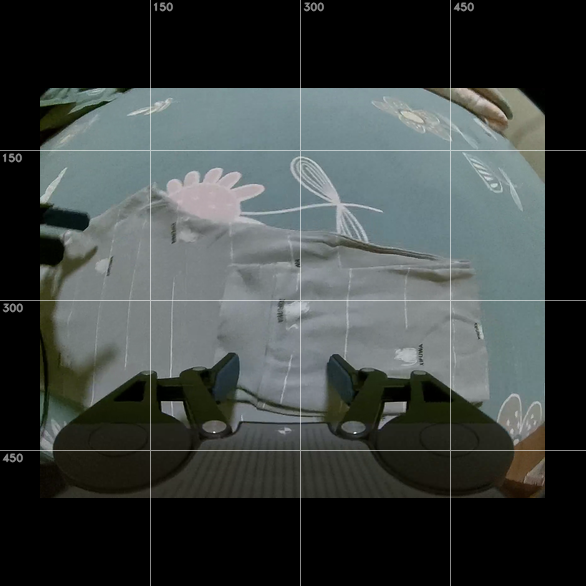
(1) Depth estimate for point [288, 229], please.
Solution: 19.9cm
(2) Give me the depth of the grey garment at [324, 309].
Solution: 17.8cm
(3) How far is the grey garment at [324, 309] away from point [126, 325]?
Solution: 16.8cm
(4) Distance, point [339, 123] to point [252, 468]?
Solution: 39.4cm
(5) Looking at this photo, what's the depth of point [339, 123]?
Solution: 26.8cm
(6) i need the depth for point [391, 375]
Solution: 16.3cm
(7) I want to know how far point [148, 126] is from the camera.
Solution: 27.2cm
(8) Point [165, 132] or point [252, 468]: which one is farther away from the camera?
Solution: point [165, 132]
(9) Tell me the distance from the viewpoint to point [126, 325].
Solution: 16.8cm
